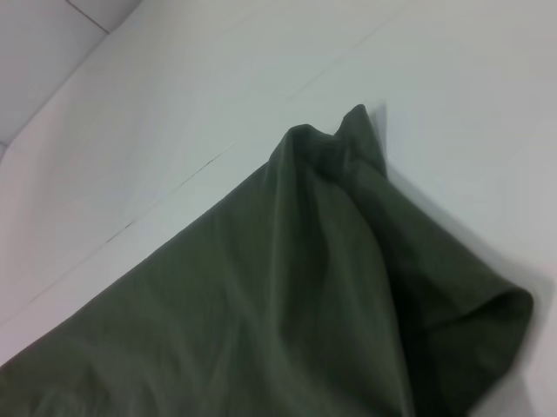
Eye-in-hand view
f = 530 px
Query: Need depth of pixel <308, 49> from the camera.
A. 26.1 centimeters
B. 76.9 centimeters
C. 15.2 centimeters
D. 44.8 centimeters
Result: D
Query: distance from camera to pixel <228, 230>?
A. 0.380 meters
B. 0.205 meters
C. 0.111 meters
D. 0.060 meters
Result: A
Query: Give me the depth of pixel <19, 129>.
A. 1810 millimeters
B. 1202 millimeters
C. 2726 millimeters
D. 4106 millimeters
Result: B
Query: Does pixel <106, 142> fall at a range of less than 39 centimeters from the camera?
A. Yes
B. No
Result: B
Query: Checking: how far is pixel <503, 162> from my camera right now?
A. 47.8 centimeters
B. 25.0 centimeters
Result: B
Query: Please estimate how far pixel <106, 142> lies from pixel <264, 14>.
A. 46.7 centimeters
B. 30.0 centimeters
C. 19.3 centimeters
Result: B
